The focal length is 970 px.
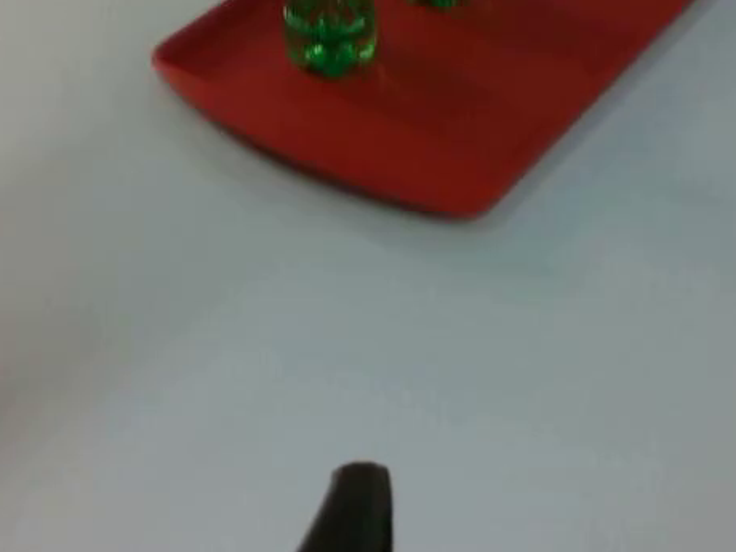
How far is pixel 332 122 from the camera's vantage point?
60.8cm

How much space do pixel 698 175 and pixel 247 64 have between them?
0.297 metres

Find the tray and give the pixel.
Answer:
(503,77)

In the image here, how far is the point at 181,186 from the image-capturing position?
576 mm

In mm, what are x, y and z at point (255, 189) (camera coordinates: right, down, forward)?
(-66, -51, 572)

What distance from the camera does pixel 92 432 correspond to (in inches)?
18.16

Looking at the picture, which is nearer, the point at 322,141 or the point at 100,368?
the point at 100,368

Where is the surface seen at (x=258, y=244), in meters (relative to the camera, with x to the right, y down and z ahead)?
(-0.061, -0.018, 0.542)

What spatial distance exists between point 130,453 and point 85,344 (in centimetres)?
7.2

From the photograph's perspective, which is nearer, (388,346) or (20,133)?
(388,346)

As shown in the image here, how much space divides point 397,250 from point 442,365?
0.268 feet

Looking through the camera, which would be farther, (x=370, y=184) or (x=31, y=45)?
(x=31, y=45)

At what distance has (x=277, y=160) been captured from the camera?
0.589m

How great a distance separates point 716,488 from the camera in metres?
0.433

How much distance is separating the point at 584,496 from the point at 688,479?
48 mm

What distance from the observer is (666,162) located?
1.901 ft

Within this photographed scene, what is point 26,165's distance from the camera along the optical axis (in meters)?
0.592

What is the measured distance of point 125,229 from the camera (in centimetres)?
55.3
